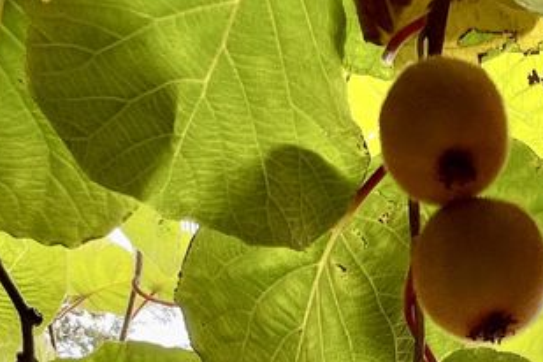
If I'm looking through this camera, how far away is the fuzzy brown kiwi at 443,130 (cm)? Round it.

63

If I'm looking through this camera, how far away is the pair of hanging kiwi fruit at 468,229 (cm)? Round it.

63

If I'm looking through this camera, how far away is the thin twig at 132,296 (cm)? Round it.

114

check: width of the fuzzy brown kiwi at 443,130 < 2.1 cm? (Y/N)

N

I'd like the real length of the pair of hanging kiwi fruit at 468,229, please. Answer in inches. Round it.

4

